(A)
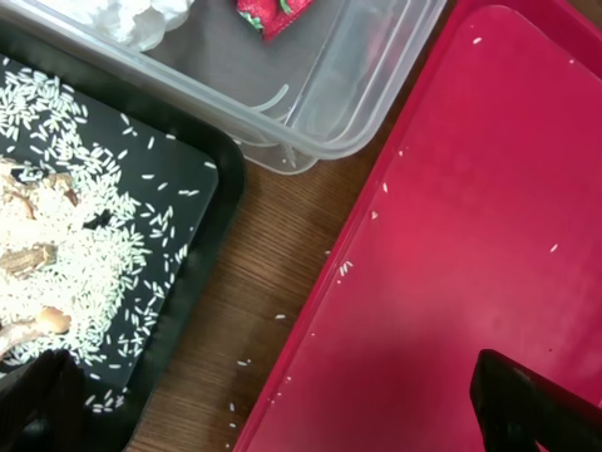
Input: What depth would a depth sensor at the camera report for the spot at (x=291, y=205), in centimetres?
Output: 25.5 centimetres
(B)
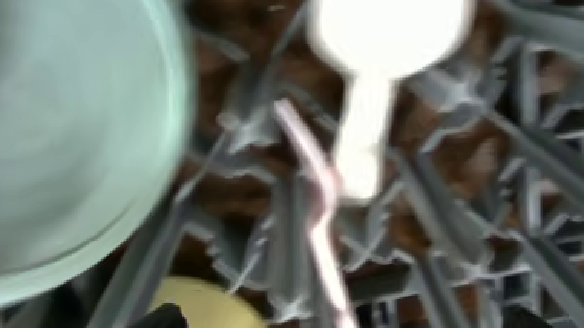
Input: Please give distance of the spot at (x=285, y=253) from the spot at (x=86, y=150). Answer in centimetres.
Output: 6.9 centimetres
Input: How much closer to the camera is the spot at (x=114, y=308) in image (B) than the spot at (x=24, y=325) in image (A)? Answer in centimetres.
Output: 5.8 centimetres
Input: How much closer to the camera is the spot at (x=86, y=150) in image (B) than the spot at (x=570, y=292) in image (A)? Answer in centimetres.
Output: 20.1 centimetres
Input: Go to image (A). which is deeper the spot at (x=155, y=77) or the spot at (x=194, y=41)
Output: the spot at (x=194, y=41)
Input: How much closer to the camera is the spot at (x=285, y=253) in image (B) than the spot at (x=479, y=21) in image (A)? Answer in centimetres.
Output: 11.0 centimetres
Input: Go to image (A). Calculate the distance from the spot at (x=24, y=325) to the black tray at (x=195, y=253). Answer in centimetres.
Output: 10.0 centimetres
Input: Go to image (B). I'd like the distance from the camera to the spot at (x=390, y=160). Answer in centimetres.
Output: 20.9 centimetres
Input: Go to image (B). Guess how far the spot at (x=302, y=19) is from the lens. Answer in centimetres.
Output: 19.1 centimetres
